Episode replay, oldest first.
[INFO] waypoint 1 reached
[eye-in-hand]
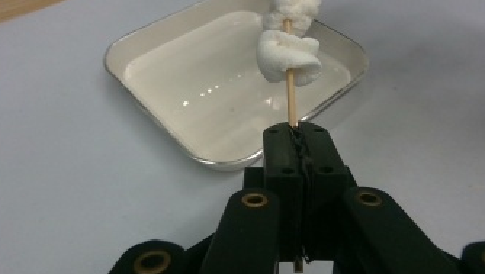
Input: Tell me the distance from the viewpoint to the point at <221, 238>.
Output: 2.4 inches
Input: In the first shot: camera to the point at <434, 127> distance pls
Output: 8.0 inches
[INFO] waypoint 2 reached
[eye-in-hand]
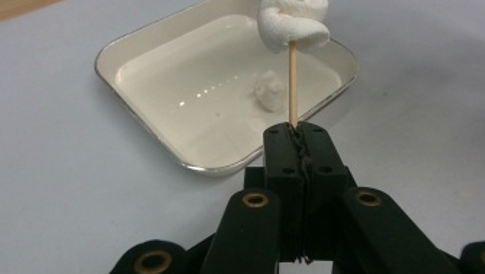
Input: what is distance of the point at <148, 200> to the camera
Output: 7.3 inches
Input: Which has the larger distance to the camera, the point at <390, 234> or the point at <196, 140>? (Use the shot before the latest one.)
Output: the point at <196, 140>
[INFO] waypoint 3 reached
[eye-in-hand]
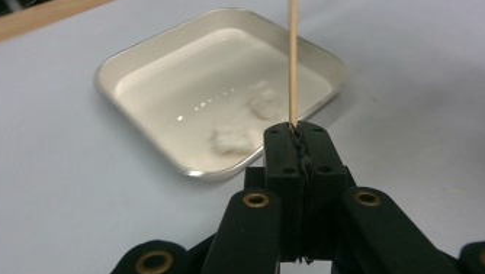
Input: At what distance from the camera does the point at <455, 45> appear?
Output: 11.0 inches
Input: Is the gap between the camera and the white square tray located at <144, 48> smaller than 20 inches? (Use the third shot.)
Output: yep
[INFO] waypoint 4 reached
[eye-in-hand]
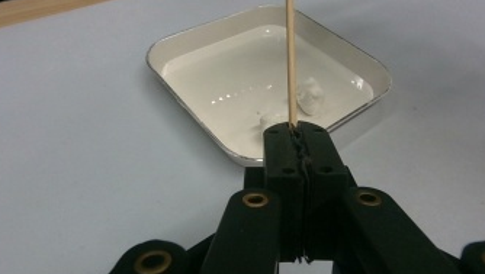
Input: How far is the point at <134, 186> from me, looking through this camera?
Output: 7.6 inches
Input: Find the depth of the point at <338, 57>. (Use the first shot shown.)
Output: 9.5 inches
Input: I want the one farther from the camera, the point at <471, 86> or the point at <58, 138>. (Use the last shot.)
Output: the point at <471, 86>
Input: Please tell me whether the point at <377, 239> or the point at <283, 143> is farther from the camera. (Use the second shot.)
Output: the point at <283, 143>
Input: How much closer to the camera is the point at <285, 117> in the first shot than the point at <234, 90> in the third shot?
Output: 1.5 inches
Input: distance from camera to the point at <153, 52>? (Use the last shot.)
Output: 10.0 inches
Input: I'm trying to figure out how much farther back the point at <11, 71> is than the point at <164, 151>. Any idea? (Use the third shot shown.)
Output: 3.5 inches
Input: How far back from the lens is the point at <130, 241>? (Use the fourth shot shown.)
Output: 6.8 inches
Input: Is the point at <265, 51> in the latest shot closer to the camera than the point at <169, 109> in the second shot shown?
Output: nope
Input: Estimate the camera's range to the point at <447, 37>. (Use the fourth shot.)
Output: 12.1 inches
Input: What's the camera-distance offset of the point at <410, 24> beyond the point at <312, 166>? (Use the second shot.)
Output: 8.0 inches
